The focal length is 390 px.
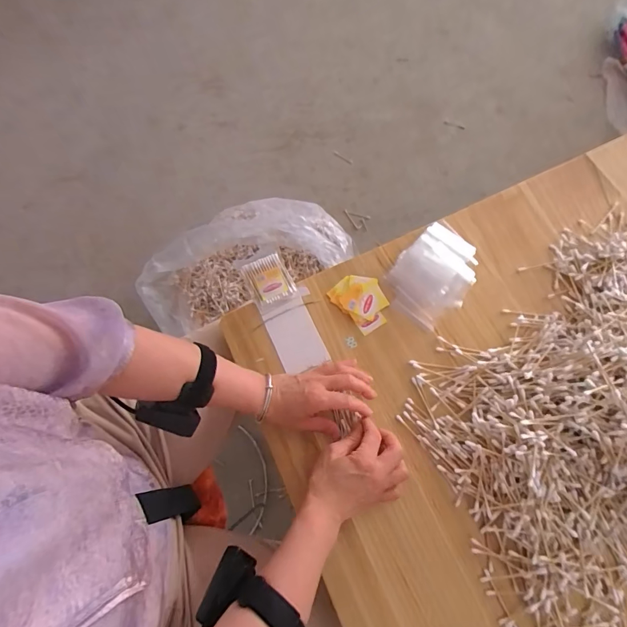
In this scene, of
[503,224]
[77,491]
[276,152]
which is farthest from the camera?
[276,152]

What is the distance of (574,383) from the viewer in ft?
1.447

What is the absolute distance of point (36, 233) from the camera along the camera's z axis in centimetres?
142.5

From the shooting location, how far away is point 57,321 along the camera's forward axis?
1.025 feet

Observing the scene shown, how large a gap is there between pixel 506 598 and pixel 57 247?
1.602 meters

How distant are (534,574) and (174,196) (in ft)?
4.367

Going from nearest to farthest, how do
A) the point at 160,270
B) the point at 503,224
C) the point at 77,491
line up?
1. the point at 77,491
2. the point at 503,224
3. the point at 160,270

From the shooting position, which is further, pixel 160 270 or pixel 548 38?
pixel 548 38

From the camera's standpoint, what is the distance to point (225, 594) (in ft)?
1.182

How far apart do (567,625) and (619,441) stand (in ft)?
0.655

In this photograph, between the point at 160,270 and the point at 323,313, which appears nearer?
the point at 323,313

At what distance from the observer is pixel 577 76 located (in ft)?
4.260

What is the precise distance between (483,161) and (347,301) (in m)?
0.882

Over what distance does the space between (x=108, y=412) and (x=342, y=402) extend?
0.287 m

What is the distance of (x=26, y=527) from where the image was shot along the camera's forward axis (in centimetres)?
21.3

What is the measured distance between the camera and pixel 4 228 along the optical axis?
4.778ft

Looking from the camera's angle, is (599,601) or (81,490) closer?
(81,490)

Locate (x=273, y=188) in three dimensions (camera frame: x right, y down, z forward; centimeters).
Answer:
(-12.4, -38.6, 119.4)

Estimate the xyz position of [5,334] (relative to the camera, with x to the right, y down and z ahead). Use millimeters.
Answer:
(-223, 15, 281)

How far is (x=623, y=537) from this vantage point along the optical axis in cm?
42.7

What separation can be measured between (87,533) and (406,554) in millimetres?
346

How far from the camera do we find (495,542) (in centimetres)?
43.7

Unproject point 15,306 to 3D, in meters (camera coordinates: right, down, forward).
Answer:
(-0.231, -0.006, 0.300)
